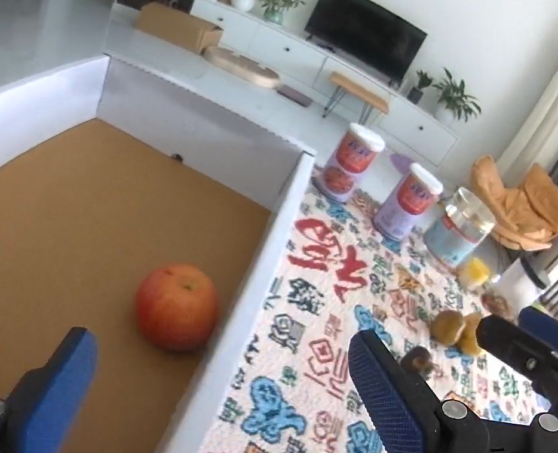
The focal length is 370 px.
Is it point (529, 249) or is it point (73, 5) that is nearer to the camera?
point (529, 249)

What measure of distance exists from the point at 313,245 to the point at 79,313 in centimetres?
30.0

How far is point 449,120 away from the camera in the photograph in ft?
8.533

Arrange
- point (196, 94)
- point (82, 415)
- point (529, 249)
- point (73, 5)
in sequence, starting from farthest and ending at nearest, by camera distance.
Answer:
point (73, 5), point (529, 249), point (196, 94), point (82, 415)

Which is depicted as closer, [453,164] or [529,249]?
[529,249]

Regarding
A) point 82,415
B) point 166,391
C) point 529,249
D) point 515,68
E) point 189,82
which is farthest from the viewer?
point 515,68

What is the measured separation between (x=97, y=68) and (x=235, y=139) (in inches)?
7.86

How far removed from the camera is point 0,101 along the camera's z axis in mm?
261

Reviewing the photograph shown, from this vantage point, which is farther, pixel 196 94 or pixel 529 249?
pixel 529 249

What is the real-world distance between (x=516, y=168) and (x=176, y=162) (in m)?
2.772

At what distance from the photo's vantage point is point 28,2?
2.209 m

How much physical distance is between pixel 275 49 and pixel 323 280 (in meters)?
2.610

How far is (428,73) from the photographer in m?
2.531

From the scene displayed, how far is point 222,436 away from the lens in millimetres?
245

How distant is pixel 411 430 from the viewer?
0.073 m

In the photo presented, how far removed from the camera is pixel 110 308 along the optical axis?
0.273m

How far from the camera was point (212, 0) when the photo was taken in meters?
2.521

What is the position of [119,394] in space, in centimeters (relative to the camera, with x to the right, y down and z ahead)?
(-11.0, 12.1, 22.6)

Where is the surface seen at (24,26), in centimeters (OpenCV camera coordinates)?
(-169.1, -142.5, 182.1)

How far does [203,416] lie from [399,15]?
2959mm

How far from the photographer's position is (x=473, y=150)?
268.1 centimetres

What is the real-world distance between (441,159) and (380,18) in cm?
116.7

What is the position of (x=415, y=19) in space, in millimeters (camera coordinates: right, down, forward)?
(1100, -1553, 2369)
